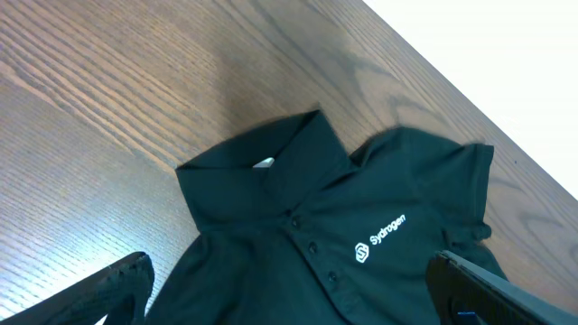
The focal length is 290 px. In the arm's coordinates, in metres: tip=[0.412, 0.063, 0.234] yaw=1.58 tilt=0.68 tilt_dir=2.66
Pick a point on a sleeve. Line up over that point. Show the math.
Sleeve: pixel (448, 163)
Spot straight below the gripper: (211, 220)
Offset right in the image ~ 0.330 m
Offset up in the image ~ 0.078 m
Image right, in the arm's axes = (cos(yaw), sin(yaw)) = (cos(1.58), sin(1.58)) = (-0.009, 1.000)
Image up, in the arm's axes = (-sin(yaw), cos(yaw)) = (-1.000, -0.009)
Move = offset right * image right + offset up * image up = 0.330 * (-0.009, 1.000) + 0.078 * (-1.000, -0.009) = (-0.081, 0.329) m
Goal = tip + move = (0.412, 0.063) + (-0.081, 0.329) = (0.331, 0.392) m
Distance to move = sqrt((-0.081)**2 + 0.329**2) = 0.339 m
Lined up before moving (within 0.02 m)? 0.339 >= 0.02, so no
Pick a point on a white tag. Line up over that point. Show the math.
White tag: pixel (265, 163)
Spot straight below the gripper: (211, 220)
Offset right in the image ~ 0.060 m
Offset up in the image ~ 0.063 m
Image right, in the arm's axes = (cos(yaw), sin(yaw)) = (cos(1.58), sin(1.58)) = (-0.009, 1.000)
Image up, in the arm's axes = (-sin(yaw), cos(yaw)) = (-1.000, -0.009)
Move = offset right * image right + offset up * image up = 0.060 * (-0.009, 1.000) + 0.063 * (-1.000, -0.009) = (-0.064, 0.059) m
Goal = tip + move = (0.412, 0.063) + (-0.064, 0.059) = (0.348, 0.122) m
Distance to move = sqrt((-0.064)**2 + 0.059**2) = 0.087 m
Lined up before moving (within 0.02 m)? 0.087 >= 0.02, so no
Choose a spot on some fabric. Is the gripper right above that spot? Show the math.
Fabric: pixel (326, 226)
Spot straight below the gripper: (211, 220)
Offset right in the image ~ 0.130 m
Offset up in the image ~ -0.007 m
Image right, in the arm's axes = (cos(yaw), sin(yaw)) = (cos(1.58), sin(1.58)) = (-0.009, 1.000)
Image up, in the arm's axes = (-sin(yaw), cos(yaw)) = (-1.000, -0.009)
Move = offset right * image right + offset up * image up = 0.130 * (-0.009, 1.000) + (-0.007) * (-1.000, -0.009) = (0.006, 0.130) m
Goal = tip + move = (0.412, 0.063) + (0.006, 0.130) = (0.418, 0.193) m
Distance to move = sqrt(0.006**2 + 0.130**2) = 0.130 m
Lined up (within 0.02 m)? 0.130 >= 0.02, so no
